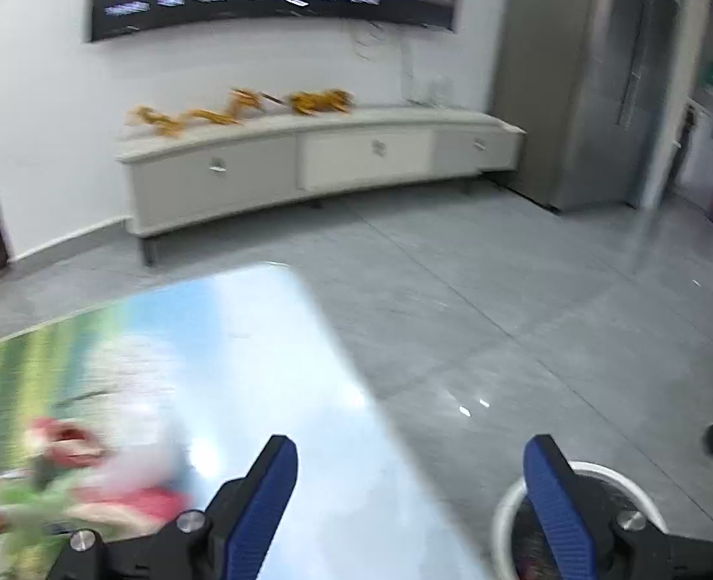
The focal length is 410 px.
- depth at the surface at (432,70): 69.5 inches
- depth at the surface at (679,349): 40.9 inches
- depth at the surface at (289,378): 12.1 inches
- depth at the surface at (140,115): 45.2 inches
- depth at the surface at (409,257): 54.6 inches
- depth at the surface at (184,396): 11.3 inches
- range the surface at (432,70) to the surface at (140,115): 52.9 inches
